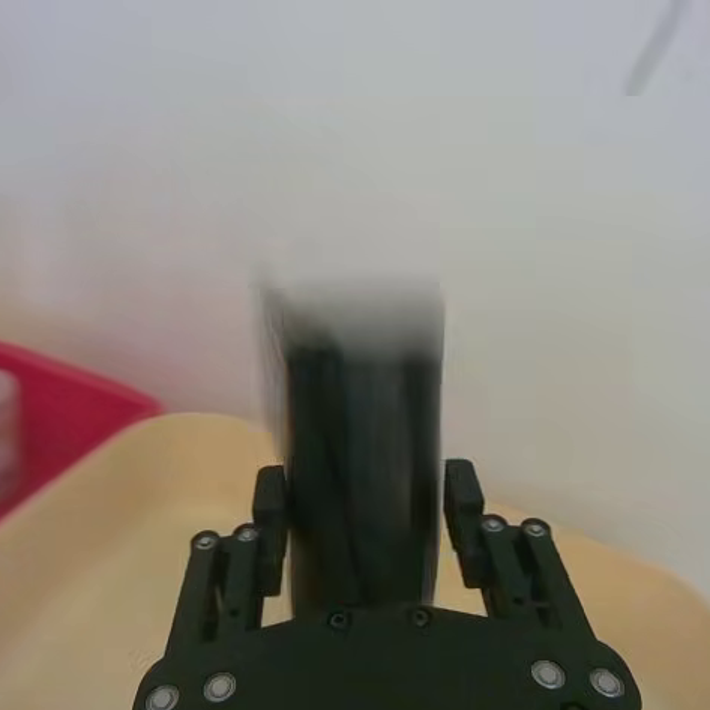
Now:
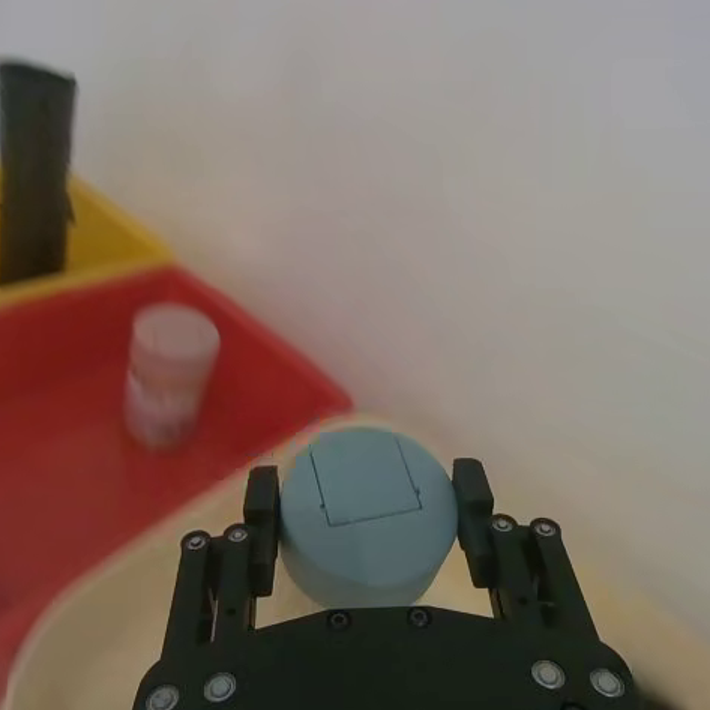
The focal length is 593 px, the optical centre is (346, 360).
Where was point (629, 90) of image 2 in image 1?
[291, 76]
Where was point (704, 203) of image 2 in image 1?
[376, 150]
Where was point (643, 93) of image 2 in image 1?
[301, 76]
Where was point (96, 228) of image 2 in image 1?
out of view
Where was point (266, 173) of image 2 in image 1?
[38, 229]
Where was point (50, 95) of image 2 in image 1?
out of view
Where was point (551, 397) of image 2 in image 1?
hidden
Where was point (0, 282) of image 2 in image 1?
out of view
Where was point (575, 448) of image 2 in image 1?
hidden
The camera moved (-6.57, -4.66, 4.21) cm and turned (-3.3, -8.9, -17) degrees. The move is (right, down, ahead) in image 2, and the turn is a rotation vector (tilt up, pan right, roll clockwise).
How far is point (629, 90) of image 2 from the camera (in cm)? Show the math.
In image 1: (291, 76)
Lens distortion: small
Without the rotation = (291, 76) rotated by (3.3, 8.9, 17) degrees = (476, 40)
Shift in x = 476 - 629 = -153 px
Pixels from centre = 476 - 346 = 130 px
Depth = (focal length * move right - pixels from centre * move ahead) / shift = (593 * (-6.57) - 130 * 4.21) / (-153) = (-3896.01 - 547.3) / (-153) = -4443.31 / (-153) = 29.0 cm
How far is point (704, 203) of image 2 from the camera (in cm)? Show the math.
In image 1: (376, 150)
Lens distortion: small
Without the rotation = (376, 150) rotated by (3.3, 8.9, 17) degrees = (539, 138)
Shift in x = 539 - 704 = -165 px
Pixels from centre = 539 - 346 = 193 px
Depth = (focal length * move right - pixels from centre * move ahead) / shift = (593 * (-6.57) - 193 * 4.21) / (-165) = (-3896.01 - 812.53) / (-165) = -4708.54 / (-165) = 28.5 cm
